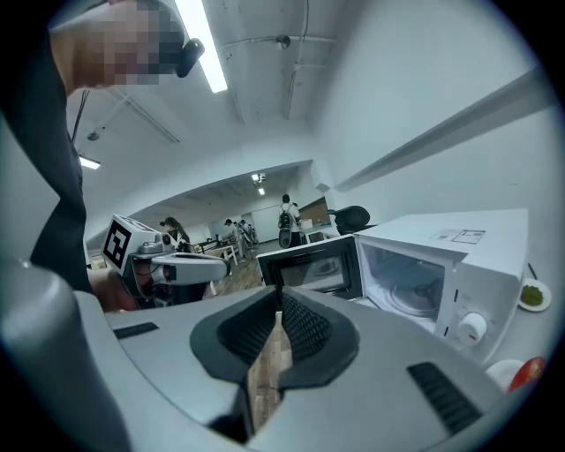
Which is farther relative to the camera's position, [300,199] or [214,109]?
[300,199]

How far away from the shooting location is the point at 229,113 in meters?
2.157

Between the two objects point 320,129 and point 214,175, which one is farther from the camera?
point 214,175

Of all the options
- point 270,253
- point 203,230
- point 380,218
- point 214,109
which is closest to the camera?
point 270,253

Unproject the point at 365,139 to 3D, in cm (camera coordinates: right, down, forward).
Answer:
(99.4, -97.6, 126.1)

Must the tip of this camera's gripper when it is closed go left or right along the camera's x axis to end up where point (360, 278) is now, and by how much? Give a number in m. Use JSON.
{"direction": "right", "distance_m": 0.293}

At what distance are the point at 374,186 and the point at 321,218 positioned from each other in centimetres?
214.6

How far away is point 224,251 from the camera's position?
3.691 metres

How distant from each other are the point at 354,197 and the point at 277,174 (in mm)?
3123

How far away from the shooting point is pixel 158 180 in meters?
2.351

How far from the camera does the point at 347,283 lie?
16.88 inches

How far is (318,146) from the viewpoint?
2488mm

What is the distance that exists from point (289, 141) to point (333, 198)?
146.9cm

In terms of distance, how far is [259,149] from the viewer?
2.485 m

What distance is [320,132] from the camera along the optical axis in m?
2.196

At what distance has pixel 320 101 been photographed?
1.790m

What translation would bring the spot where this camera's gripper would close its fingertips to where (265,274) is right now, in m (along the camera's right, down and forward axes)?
(-0.049, 0.141, 0.370)

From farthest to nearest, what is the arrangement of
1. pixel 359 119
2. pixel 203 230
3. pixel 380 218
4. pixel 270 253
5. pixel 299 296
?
pixel 203 230
pixel 380 218
pixel 359 119
pixel 270 253
pixel 299 296

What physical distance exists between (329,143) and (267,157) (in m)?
1.215

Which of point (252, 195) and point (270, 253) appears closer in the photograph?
point (270, 253)

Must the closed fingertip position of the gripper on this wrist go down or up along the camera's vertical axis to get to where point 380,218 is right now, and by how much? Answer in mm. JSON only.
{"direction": "up", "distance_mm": 103}

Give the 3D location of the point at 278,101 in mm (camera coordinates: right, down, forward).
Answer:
(-33, -2359, 2069)

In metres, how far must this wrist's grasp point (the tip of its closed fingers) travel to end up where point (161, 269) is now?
0.143

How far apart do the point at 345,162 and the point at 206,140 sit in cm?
278.5

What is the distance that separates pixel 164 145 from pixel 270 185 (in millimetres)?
3402

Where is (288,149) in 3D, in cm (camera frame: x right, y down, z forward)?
(16.3, -147.9, 251.9)

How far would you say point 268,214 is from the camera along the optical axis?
4.843 meters
